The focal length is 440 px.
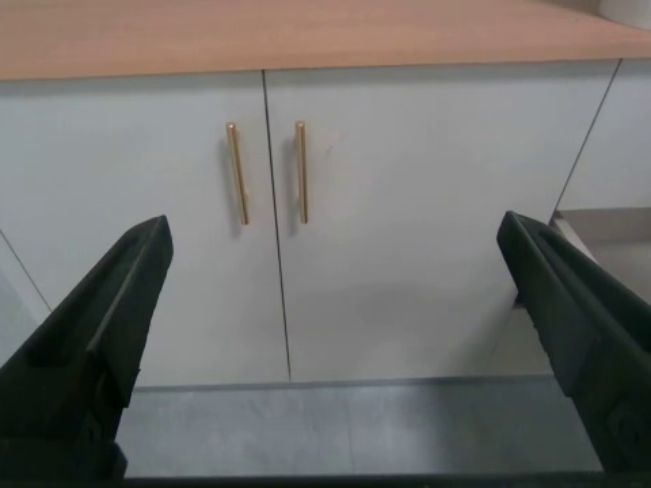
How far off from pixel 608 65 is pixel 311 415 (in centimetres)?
85.9

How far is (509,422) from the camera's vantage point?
1000 mm

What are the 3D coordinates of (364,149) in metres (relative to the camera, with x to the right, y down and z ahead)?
(0.049, -0.121, 0.569)

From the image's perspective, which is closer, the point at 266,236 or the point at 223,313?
the point at 266,236

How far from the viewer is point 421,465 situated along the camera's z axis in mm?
925

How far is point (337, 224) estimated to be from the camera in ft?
2.139

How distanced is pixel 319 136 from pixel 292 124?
0.038 metres

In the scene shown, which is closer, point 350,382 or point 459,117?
point 459,117

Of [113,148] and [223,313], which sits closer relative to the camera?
[113,148]

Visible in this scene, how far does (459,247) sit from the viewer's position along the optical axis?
70.0cm

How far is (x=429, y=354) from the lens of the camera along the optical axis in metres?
0.903

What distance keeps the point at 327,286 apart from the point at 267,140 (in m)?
0.292

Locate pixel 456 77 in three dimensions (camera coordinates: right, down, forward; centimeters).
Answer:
(15.0, -19.1, 50.9)

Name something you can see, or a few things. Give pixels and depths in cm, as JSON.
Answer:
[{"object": "cabinet doors", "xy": [417, 232], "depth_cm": 67.2}]

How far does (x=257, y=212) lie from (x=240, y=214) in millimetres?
45

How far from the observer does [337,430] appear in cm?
98.6

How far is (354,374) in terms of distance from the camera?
94.5 cm

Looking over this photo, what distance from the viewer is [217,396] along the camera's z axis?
1033 millimetres
